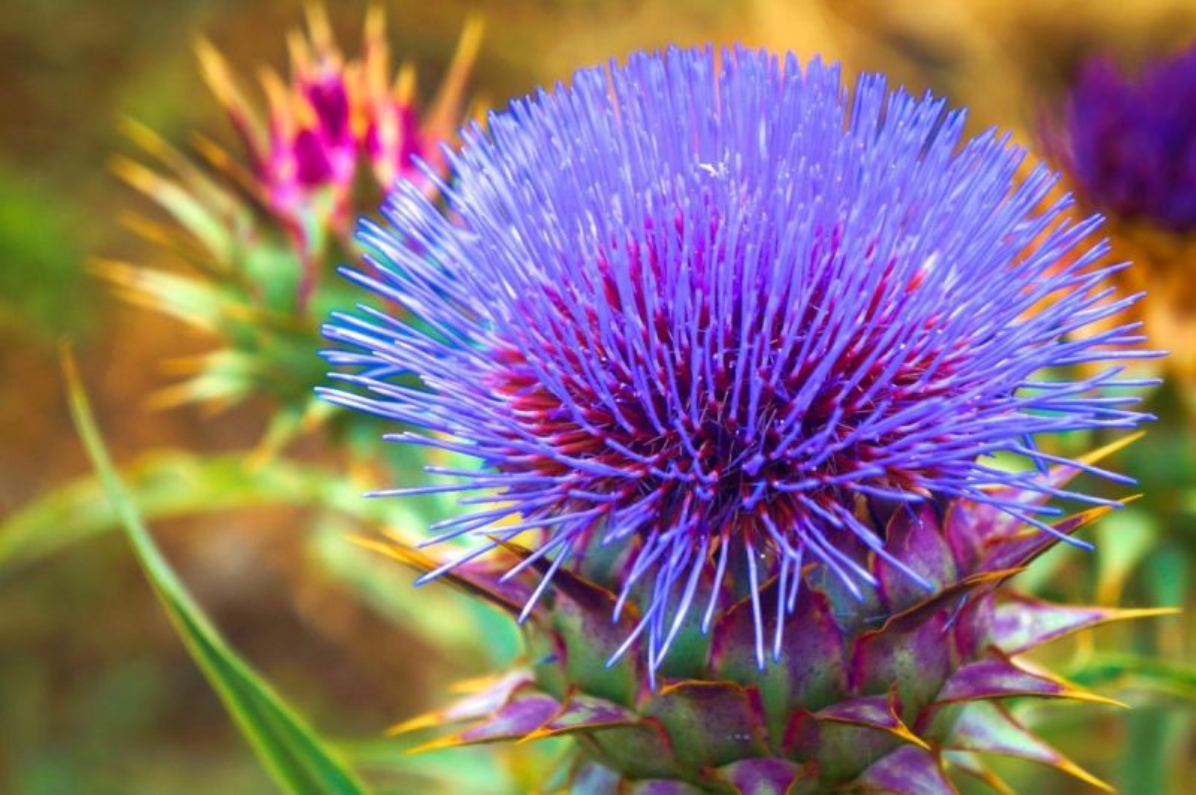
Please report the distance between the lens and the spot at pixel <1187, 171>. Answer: 0.228 m.
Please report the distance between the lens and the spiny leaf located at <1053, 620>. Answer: 0.174 m.
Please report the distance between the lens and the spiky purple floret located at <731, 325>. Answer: 0.168 m.
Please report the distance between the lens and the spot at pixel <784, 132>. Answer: 0.175 m.
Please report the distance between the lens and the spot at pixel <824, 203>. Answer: 0.171 m.
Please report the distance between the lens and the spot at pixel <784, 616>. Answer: 0.164 m.
